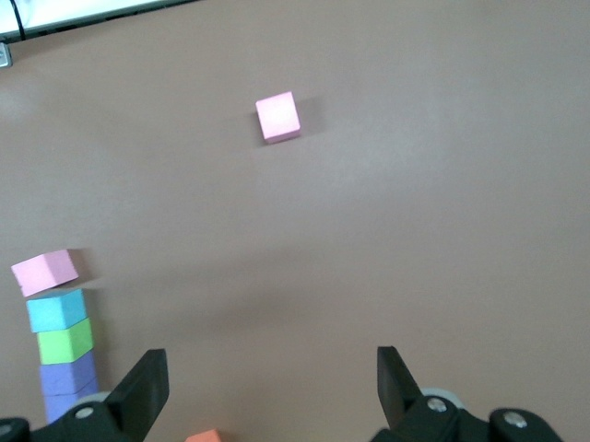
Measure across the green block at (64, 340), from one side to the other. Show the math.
Actual size ~ 6.0 cm
Opposite edges: (61, 329), (71, 361)
Size in pixels = sqrt((71 - 61)**2 + (361 - 329)**2) = 34 px
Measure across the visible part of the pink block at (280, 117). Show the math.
Actual size ~ 6.1 cm
Opposite edges: (260, 123), (296, 113)
Size in pixels = sqrt((296 - 260)**2 + (123 - 113)**2) = 37 px
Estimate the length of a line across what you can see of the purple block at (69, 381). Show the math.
Actual size ~ 5.8 cm
Opposite edges: (64, 363), (73, 393)
Size in pixels = sqrt((73 - 64)**2 + (393 - 363)**2) = 31 px
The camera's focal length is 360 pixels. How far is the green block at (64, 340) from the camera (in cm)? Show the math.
Distance = focal length * actual size / size in pixels = 360 * 6.0 / 34 = 63.5 cm
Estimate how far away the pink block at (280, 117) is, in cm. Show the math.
Distance = focal length * actual size / size in pixels = 360 * 6.1 / 37 = 59.4 cm
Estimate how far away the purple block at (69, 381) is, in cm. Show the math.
Distance = focal length * actual size / size in pixels = 360 * 5.8 / 31 = 67.4 cm
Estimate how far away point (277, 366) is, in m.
0.674
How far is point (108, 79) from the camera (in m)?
0.644
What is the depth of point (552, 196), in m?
0.619
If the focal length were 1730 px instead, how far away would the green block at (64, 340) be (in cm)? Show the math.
Distance = focal length * actual size / size in pixels = 1730 * 6.0 / 34 = 305.3 cm
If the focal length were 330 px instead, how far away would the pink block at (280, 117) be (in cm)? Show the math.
Distance = focal length * actual size / size in pixels = 330 * 6.1 / 37 = 54.4 cm
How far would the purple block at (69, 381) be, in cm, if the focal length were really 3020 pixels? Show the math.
Distance = focal length * actual size / size in pixels = 3020 * 5.8 / 31 = 565.0 cm
